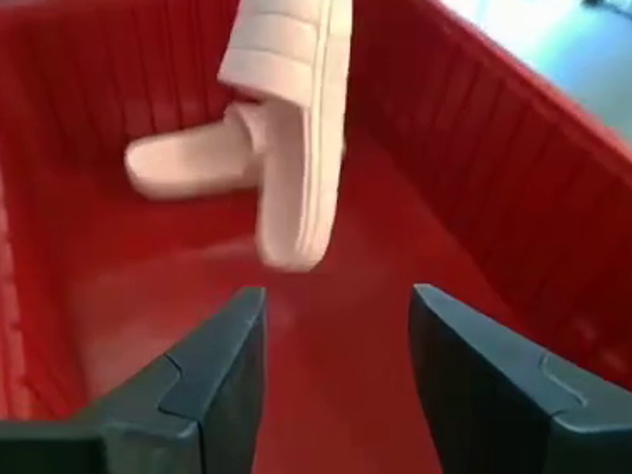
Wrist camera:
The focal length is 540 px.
From the fingertips, the distance to the red bin at pixel (456, 162) comes to 44.5cm.
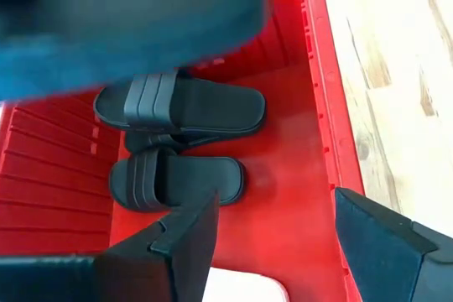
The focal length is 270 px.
From the fingertips, the distance to the black slide at pixel (159, 179) comes to 38.0cm.
